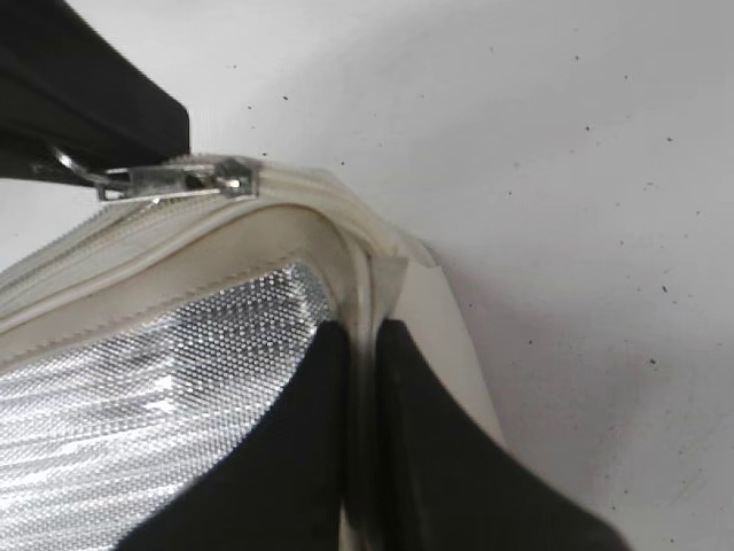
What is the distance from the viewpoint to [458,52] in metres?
0.24

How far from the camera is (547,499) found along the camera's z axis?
63 mm

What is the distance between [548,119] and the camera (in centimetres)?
22.6

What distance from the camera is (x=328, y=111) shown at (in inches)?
9.74

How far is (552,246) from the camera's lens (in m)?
0.22

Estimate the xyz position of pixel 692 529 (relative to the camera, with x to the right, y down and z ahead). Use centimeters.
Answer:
(12.0, 10.2, 21.1)

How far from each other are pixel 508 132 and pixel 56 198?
0.723ft

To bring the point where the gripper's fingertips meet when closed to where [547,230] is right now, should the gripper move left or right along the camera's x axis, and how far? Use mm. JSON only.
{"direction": "right", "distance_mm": 72}

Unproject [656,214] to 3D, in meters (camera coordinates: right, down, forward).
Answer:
(0.110, -0.016, 0.218)

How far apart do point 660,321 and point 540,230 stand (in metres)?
0.06

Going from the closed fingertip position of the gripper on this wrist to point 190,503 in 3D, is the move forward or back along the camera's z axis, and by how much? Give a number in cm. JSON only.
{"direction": "back", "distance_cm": 5.8}

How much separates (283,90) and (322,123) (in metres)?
0.03

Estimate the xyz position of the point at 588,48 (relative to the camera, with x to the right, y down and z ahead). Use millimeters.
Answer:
(87, -82, 225)

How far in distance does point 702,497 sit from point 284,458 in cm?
20.3

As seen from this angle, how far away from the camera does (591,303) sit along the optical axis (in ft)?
0.72

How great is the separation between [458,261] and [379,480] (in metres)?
0.14

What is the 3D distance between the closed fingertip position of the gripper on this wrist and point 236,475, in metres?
0.05

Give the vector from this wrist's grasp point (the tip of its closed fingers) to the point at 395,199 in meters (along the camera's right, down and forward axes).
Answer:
(0.012, -0.049, 0.117)

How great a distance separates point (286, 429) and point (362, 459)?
25 mm

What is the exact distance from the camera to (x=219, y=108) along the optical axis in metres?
0.26

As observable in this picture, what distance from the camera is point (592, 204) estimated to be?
0.728 ft

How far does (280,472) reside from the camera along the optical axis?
7.0 cm
